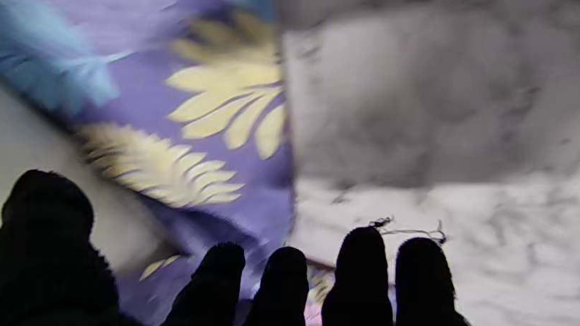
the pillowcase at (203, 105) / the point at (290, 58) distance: 4.7 cm
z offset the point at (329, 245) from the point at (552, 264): 4.3 cm
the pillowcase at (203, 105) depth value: 15.8 cm
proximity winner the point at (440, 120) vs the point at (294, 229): The point at (440, 120)
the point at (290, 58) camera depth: 12.8 cm
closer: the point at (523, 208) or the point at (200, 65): The point at (200, 65)
